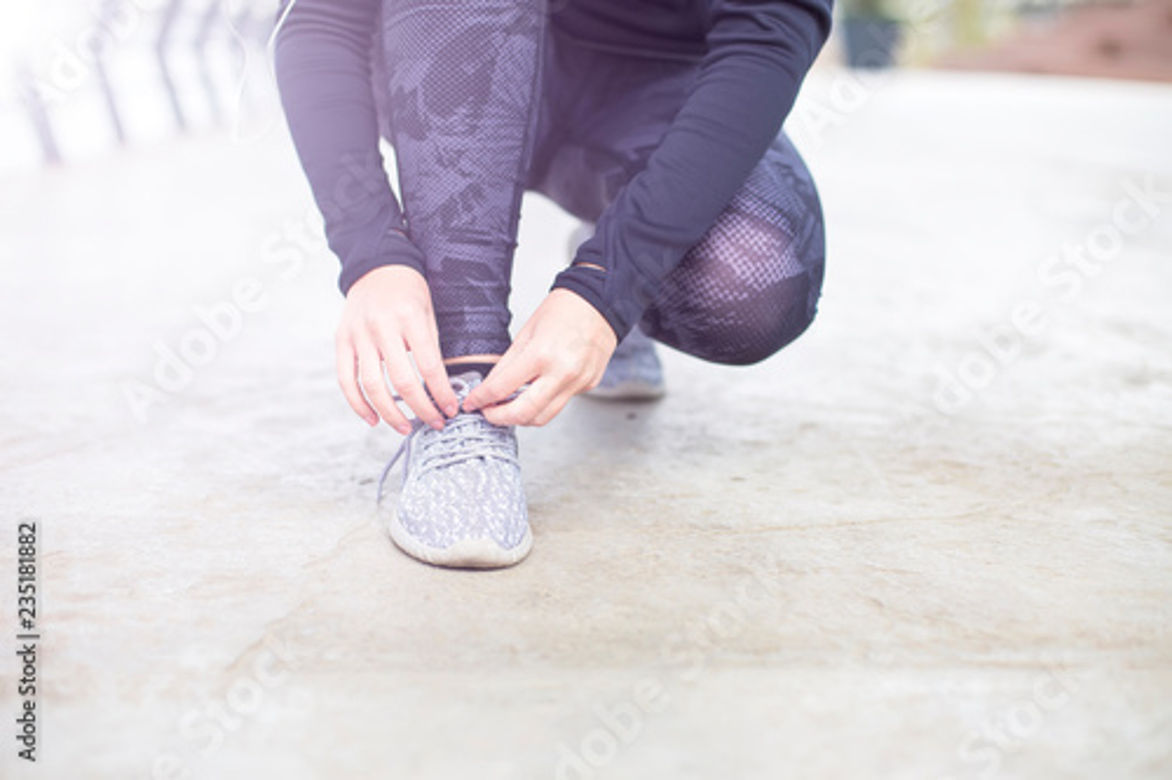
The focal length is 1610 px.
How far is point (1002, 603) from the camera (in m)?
1.053
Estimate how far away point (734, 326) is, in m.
1.179
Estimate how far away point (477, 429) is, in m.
1.113
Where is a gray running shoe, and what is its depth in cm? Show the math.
Location: (460, 493)
Opposite edges: (453, 378), (467, 568)
Apparent span = sqrt((467 - 453)**2 + (568 - 378)**2) = 191 px
True span ~ 13.0 cm
Depth = focal length * true span / apparent span = 1610 * 13.0 / 191 = 109.6 cm
